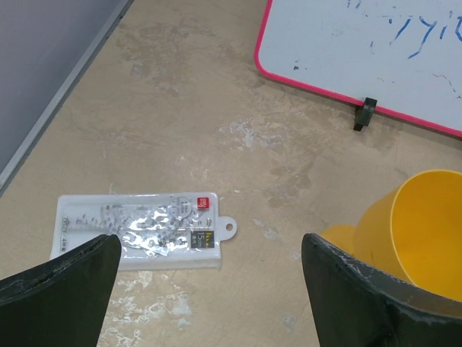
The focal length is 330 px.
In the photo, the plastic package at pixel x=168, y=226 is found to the left of the gripper.
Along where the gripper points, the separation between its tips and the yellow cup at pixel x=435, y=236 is 6.2 cm.
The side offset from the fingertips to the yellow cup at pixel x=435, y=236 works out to 17.3 cm right.
